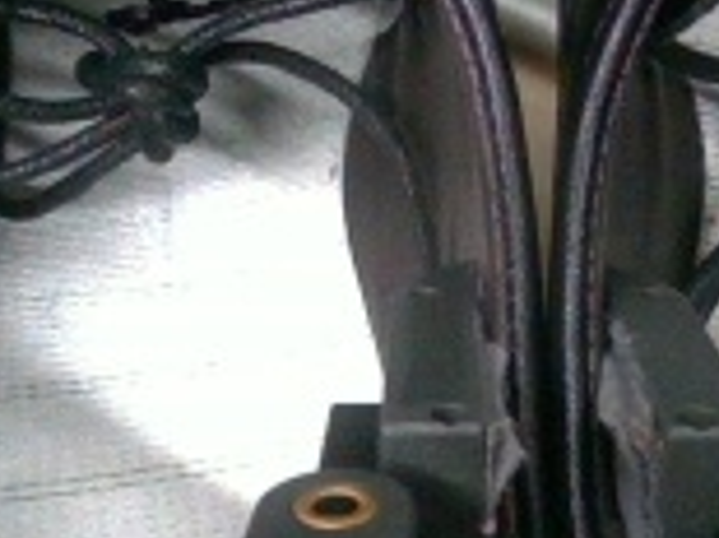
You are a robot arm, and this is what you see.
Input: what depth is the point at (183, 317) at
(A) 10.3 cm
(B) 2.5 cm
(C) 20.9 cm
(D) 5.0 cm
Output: C
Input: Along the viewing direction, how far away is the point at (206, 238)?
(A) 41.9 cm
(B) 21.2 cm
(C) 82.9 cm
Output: B
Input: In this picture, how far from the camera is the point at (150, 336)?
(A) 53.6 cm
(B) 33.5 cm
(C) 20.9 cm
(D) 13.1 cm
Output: C
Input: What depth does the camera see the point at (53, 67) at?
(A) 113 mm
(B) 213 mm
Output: B
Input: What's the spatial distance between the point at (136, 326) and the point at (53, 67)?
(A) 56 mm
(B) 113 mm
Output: A
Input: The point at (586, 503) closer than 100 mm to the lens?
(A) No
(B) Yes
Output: B
